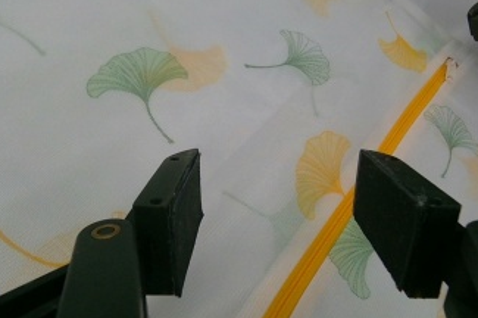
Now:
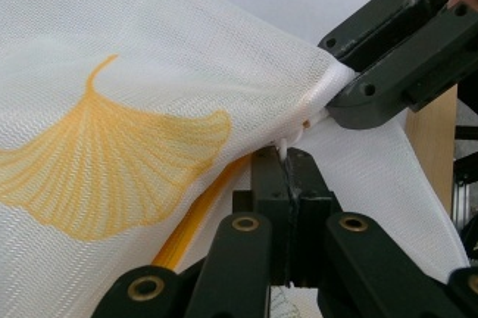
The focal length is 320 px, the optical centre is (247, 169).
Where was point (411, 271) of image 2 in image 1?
on the gripper
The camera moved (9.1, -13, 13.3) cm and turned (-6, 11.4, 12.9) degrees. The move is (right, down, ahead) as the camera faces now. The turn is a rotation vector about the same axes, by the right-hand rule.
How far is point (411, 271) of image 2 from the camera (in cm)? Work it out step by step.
In image 1: it moves with the camera, so can't triangulate
Estimated depth ≈ 5.5 cm
